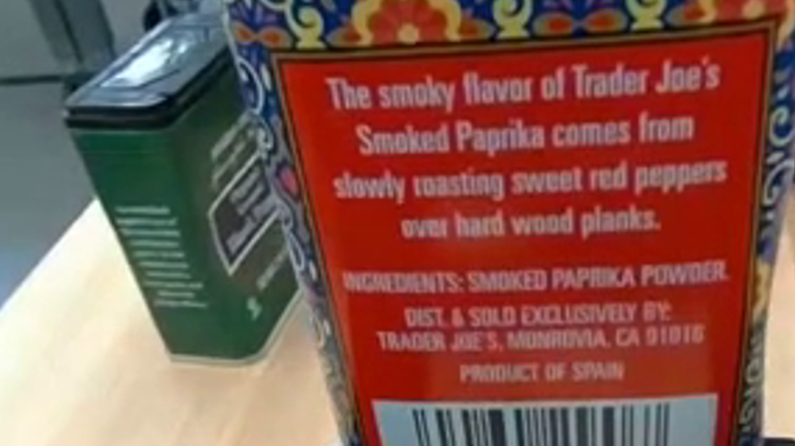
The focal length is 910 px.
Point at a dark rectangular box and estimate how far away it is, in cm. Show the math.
Location: (185, 182)
Endpoints: (136, 44), (225, 360)
Size in the image = sqrt((225 - 136)^2 + (360 - 44)^2) = 328 px
Real size: about 9.0 cm
Distance = focal length * real size / size in the image = 910 * 9.0 / 328 = 25.0 cm
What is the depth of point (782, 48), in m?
0.061
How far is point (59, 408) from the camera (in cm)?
25.7
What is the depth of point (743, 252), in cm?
7.1
